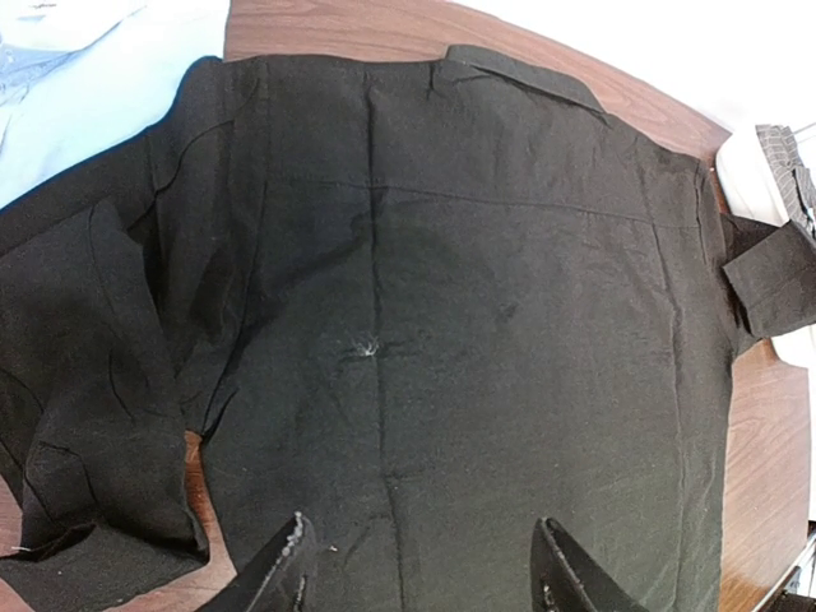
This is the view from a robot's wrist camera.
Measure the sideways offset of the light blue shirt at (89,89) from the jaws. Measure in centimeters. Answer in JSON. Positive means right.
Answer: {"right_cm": -18.0}
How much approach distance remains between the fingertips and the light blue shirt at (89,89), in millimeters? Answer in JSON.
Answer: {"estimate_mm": 133}
